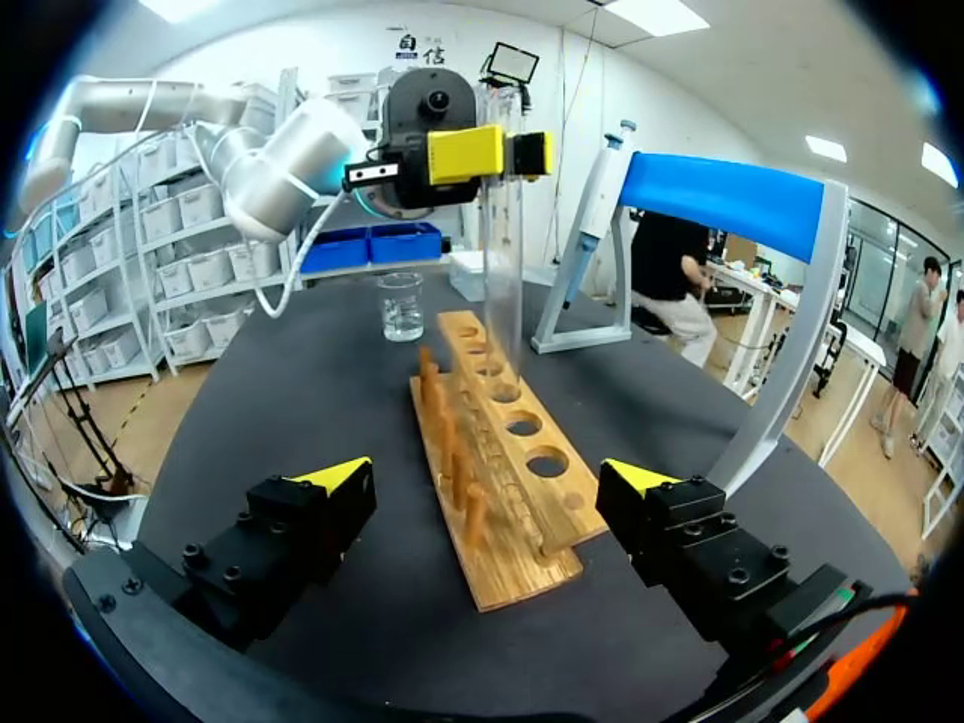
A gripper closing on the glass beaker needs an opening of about 5.4 centimetres.
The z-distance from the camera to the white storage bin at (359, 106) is 129.6 centimetres.
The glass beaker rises 8.0 centimetres from the tabletop.
